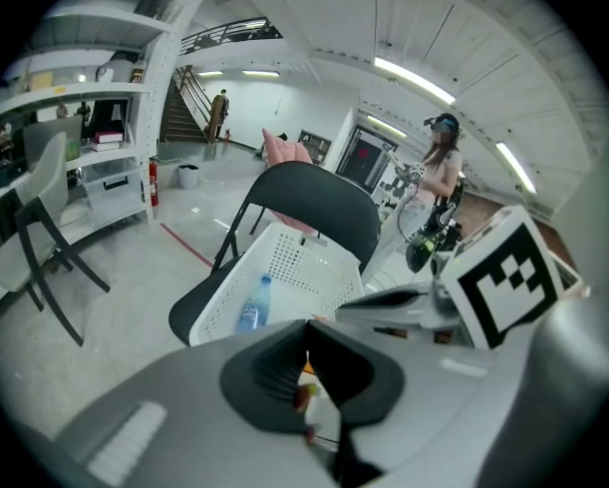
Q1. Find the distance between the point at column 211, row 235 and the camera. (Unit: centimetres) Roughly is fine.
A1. Relative to the camera, the point at column 211, row 235 sits at a depth of 115 centimetres.

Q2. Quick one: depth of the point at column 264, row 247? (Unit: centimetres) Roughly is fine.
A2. Seen from the camera, the point at column 264, row 247 lies at a depth of 39 centimetres.

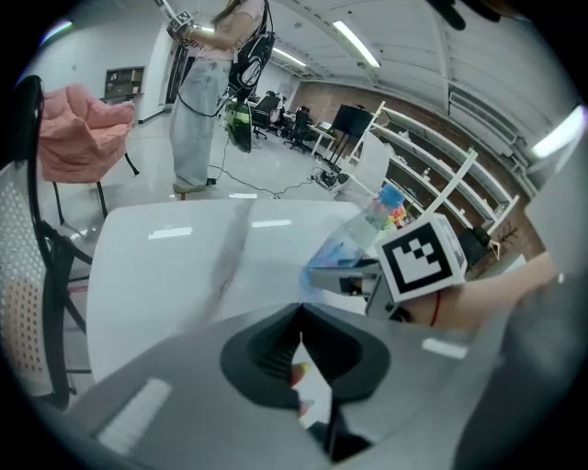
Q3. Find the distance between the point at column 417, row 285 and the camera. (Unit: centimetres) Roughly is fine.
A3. Relative to the camera, the point at column 417, row 285 sits at a depth of 9 centimetres.

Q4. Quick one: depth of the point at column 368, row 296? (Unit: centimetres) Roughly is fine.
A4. Seen from the camera, the point at column 368, row 296 lies at a depth of 15 centimetres.

